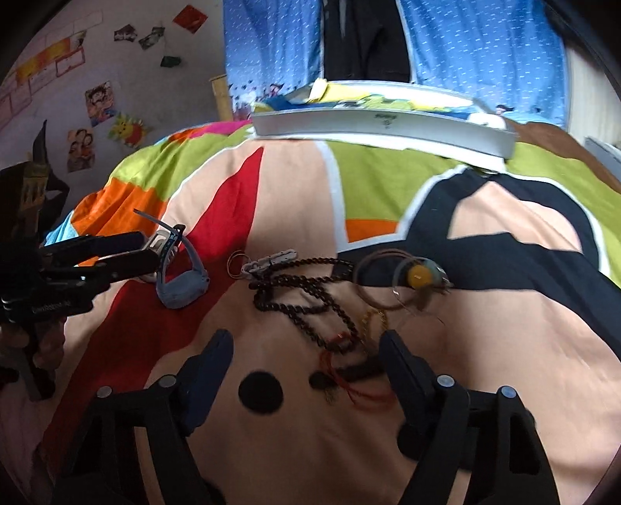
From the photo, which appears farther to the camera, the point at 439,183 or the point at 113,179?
the point at 113,179

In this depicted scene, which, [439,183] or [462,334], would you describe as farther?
[439,183]

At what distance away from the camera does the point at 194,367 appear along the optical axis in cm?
7.5

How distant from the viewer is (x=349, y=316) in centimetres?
18.1

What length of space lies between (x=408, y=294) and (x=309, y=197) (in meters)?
0.141

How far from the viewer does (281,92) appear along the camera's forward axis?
1008 millimetres

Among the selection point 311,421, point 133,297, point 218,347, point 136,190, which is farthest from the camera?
point 136,190

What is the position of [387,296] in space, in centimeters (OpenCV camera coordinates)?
(6.1, 3.4, 18.0)

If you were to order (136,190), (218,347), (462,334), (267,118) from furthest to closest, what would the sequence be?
(136,190), (267,118), (462,334), (218,347)

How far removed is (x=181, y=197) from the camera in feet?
1.002

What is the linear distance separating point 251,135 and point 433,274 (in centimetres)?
31.8

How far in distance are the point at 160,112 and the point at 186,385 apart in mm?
2432

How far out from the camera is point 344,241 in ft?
0.722

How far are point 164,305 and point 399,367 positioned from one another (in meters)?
0.213

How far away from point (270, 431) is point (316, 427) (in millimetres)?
29

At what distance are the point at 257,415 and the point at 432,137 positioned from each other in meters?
0.298

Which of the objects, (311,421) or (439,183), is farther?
(439,183)

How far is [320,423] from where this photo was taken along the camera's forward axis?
11.9 centimetres

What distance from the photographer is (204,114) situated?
1.991 metres

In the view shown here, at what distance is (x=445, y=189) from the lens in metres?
0.188

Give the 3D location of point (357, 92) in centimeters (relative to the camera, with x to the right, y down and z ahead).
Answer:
(9.6, -32.6, 40.1)

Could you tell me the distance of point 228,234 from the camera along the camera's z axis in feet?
0.868

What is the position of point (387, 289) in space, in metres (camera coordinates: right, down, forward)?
(0.061, 0.029, 0.183)
